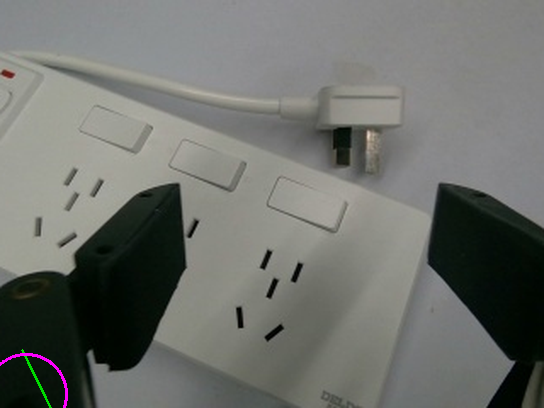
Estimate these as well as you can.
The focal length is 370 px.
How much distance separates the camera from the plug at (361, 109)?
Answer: Approximately 15.0 centimeters.
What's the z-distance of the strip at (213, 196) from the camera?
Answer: Roughly 14.9 centimeters.
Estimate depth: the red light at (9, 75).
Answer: Looks like 16.8 centimeters.
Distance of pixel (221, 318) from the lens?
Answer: Maybe 13.5 centimeters.
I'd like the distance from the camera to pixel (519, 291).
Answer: Around 7.3 centimeters.
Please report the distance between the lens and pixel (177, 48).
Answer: 20.0 centimeters or so.
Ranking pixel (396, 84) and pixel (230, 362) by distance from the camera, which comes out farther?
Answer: That's pixel (396, 84).
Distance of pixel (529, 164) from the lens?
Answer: About 17.4 centimeters.
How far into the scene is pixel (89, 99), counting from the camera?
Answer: Pixel (89, 99) sits about 16.6 centimeters away.
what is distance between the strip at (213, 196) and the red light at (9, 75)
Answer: Around 11.1 centimeters.
